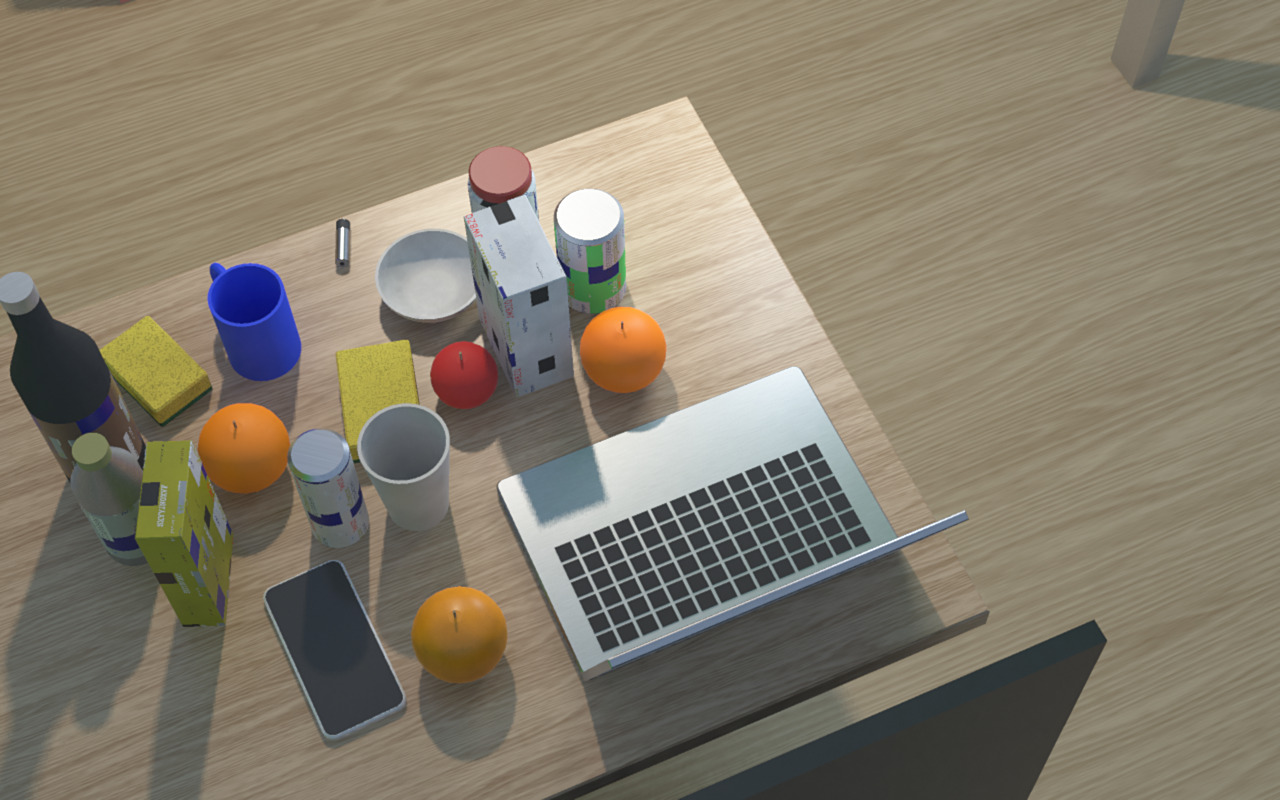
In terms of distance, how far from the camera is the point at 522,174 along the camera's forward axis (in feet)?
5.856

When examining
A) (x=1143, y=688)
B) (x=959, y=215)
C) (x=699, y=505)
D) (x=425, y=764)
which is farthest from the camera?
(x=959, y=215)

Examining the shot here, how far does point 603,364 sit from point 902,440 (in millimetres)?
884

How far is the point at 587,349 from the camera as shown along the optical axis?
173.1 centimetres

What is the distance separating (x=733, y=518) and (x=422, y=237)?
0.430 metres

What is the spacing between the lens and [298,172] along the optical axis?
108.53 inches

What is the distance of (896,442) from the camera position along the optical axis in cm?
250.9

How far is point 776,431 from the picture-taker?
5.696 feet

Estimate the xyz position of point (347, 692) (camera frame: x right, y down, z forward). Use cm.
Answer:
(-25.3, 25.3, 161.2)

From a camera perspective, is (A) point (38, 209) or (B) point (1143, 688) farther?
(A) point (38, 209)

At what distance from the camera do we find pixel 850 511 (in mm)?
1691

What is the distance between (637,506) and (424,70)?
1346 millimetres

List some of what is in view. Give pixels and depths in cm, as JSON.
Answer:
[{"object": "mug", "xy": [248, 303], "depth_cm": 178.8}, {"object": "box", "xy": [520, 295], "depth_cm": 163.4}]

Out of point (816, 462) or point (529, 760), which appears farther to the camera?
point (816, 462)

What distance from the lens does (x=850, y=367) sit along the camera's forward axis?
257.0 centimetres

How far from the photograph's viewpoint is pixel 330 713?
1602 mm

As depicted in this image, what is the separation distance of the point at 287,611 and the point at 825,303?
117.6 centimetres

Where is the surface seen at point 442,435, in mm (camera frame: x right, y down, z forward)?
(-174, 31, 1639)
